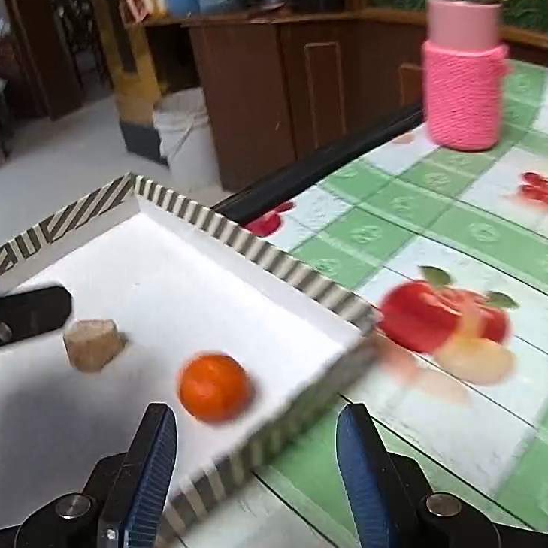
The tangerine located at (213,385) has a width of 3 cm.
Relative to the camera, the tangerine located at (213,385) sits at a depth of 20 cm.
